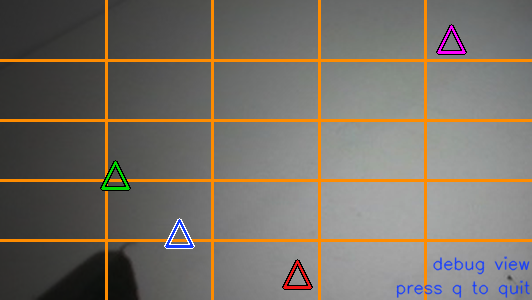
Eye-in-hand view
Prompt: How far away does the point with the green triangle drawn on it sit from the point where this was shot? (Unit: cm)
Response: roughly 54.1 centimetres

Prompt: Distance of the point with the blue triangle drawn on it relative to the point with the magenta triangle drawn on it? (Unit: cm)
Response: roughly 24.2 centimetres

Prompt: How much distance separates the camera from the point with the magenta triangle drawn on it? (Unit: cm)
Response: roughly 57.7 centimetres

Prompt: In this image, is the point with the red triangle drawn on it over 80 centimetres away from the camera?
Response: no

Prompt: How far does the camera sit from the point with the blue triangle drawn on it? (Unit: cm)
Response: roughly 50.5 centimetres

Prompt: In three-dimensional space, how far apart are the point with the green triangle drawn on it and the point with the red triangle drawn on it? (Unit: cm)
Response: roughly 14.5 centimetres

